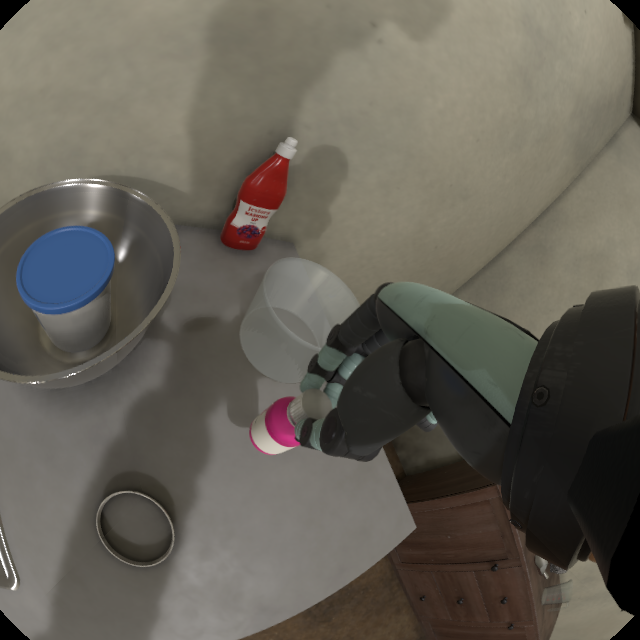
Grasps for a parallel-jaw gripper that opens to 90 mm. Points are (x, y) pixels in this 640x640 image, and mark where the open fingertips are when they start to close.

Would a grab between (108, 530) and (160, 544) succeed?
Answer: No

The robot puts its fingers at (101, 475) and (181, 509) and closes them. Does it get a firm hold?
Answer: No

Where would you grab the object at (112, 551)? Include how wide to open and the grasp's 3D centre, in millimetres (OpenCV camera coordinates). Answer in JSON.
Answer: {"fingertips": [[99, 499], [174, 553]], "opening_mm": 90, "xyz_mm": [-179, 202, 148]}

